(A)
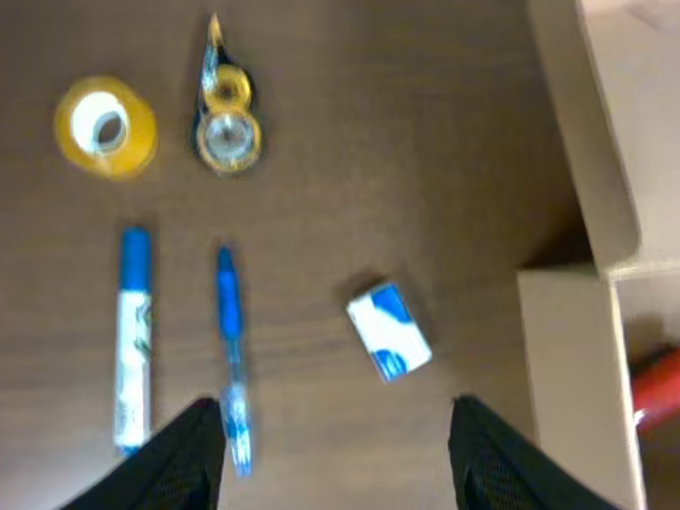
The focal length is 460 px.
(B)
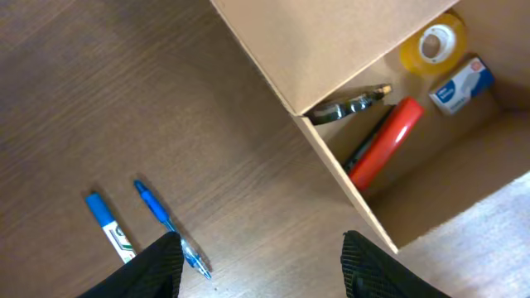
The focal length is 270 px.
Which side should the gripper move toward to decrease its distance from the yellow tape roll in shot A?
left
